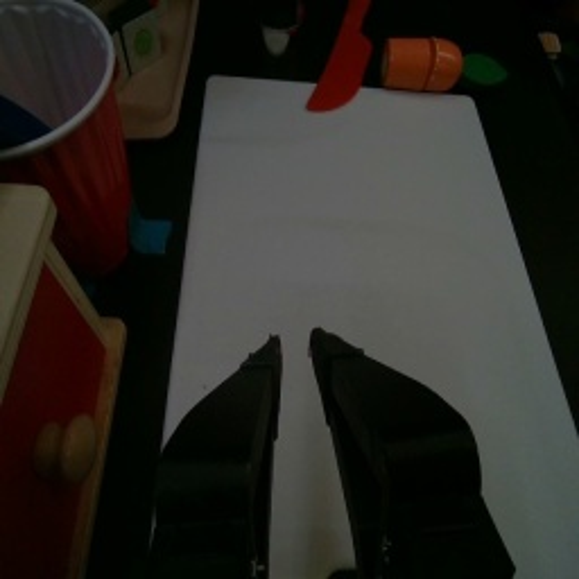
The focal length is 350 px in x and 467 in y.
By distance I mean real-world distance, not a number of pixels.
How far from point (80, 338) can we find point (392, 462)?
0.165 metres

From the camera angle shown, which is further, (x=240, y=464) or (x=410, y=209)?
(x=410, y=209)

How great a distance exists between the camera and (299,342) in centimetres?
22.5

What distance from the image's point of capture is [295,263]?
246mm

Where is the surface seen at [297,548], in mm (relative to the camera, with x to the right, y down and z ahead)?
(4, 100, 183)

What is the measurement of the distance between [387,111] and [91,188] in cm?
24.2

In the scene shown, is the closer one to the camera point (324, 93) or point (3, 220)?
point (3, 220)

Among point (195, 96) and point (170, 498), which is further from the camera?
point (195, 96)

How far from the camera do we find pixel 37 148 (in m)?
0.149

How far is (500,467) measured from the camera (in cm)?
20.5

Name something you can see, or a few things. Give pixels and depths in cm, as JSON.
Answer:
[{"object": "orange toy food", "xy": [424, 64], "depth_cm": 30.2}, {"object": "red knife", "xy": [342, 57], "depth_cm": 33.1}]

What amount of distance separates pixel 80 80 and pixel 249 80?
0.146 metres

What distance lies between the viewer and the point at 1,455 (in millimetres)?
125

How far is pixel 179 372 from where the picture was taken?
0.696 ft

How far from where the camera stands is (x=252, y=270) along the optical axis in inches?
9.50

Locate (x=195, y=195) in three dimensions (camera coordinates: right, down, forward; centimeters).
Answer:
(-7.1, -5.6, 26.1)

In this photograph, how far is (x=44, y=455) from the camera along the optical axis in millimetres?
143

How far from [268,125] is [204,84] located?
2.66 inches
